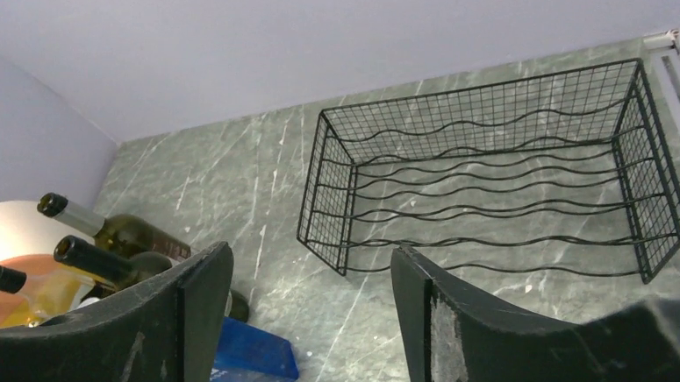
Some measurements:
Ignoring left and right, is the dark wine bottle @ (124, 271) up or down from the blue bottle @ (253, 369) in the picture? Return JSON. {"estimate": "up"}
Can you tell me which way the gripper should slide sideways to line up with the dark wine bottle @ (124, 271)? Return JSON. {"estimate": "left"}
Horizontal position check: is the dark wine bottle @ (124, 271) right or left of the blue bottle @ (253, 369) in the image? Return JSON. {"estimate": "left"}
